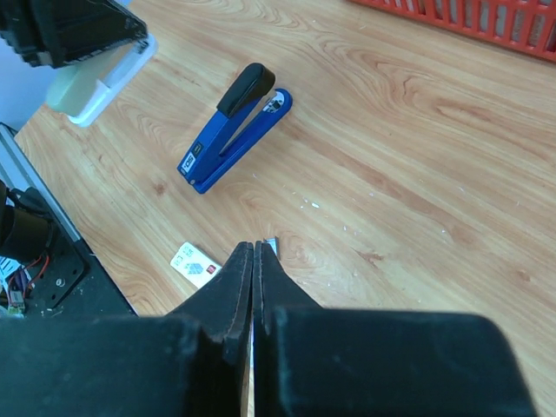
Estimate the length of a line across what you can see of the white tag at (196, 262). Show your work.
Physical size ≈ 2.9 cm
Edge pixels: (186, 277), (203, 253)
Apparent size = sqrt((203 - 186)^2 + (277 - 253)^2) = 29 px
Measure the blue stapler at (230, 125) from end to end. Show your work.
Physical size ≈ 13.7 cm
Edge pixels: (182, 174), (274, 82)
Apparent size = sqrt((274 - 182)^2 + (174 - 82)^2) = 130 px
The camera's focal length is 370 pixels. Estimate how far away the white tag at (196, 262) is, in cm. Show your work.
Depth = focal length * physical size / apparent size = 370 * 2.9 / 29 = 37.0 cm
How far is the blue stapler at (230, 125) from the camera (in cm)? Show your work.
Depth = focal length * physical size / apparent size = 370 * 13.7 / 130 = 39.0 cm
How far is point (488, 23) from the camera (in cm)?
32.2
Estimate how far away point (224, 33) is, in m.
0.514
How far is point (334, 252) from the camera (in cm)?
34.3
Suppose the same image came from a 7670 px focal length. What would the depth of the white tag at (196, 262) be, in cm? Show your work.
Depth = focal length * physical size / apparent size = 7670 * 2.9 / 29 = 767.0 cm
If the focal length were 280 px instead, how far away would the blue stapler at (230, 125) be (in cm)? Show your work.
Depth = focal length * physical size / apparent size = 280 * 13.7 / 130 = 29.5 cm
